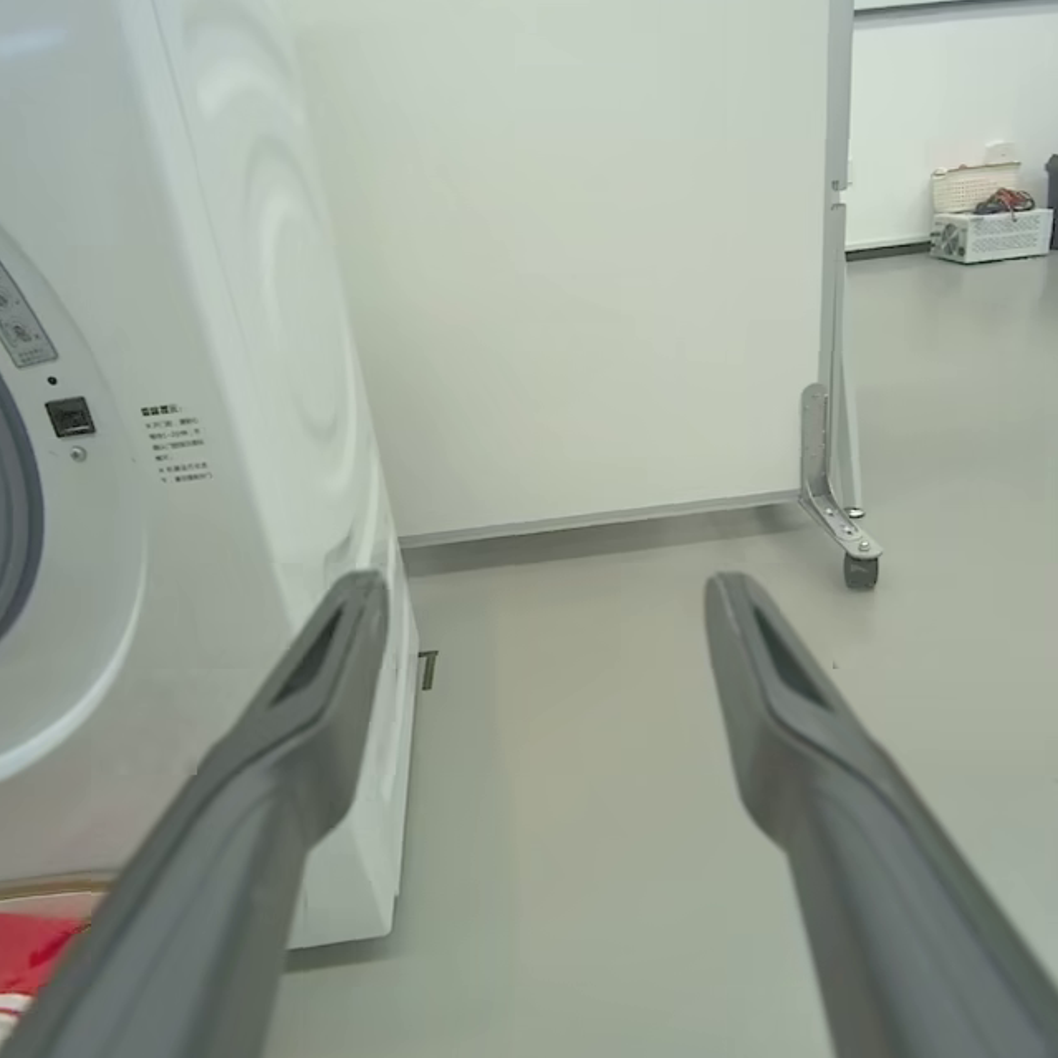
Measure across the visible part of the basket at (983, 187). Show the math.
Real size: about 33.0 cm
Edges: (930, 192), (1013, 185)
Size in pixels = sqrt((1013 - 930)^2 + (192 - 185)^2) = 83 px
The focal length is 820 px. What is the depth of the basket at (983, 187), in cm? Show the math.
Distance from the camera = focal length * real size / size in pixels = 820 * 33.0 / 83 = 326.0 cm
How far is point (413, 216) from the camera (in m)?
1.021
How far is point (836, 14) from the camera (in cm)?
91.2
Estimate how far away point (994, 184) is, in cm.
321.9
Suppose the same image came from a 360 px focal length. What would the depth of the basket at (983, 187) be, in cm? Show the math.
Distance from the camera = focal length * real size / size in pixels = 360 * 33.0 / 83 = 143.1 cm
